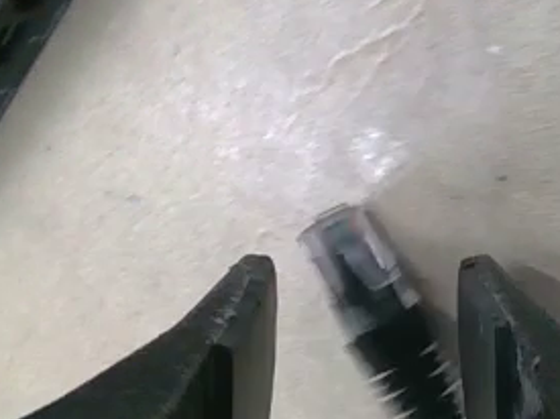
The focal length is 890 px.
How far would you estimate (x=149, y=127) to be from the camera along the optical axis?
0.186m

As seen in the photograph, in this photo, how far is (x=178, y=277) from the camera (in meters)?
0.194

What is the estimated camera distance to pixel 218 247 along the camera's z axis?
186mm

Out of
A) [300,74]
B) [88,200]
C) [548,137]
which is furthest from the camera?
[88,200]

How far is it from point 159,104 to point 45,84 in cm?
3.1

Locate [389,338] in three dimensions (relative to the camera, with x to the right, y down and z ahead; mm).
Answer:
(21, 24, 164)

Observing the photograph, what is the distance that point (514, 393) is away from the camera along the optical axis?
0.314 ft

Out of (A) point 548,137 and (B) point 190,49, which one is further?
(B) point 190,49

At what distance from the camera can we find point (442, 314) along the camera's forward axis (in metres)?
0.162

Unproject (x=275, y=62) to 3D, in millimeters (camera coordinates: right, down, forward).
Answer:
(0, -28, 165)

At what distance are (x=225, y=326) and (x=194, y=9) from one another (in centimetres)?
8.2

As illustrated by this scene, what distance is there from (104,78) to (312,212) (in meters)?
0.054

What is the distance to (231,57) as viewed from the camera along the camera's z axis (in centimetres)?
17.0

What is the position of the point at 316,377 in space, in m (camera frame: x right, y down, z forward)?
(0.008, 0.034, 0.183)

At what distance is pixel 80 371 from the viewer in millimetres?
220

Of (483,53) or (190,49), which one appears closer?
(483,53)

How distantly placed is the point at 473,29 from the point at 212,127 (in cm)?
5.8

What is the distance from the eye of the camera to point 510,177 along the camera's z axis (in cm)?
14.8

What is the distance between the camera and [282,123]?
0.553 feet

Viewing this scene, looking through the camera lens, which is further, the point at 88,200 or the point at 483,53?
the point at 88,200

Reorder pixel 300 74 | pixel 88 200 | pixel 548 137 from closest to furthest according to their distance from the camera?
pixel 548 137, pixel 300 74, pixel 88 200

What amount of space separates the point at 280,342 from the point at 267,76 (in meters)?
0.055
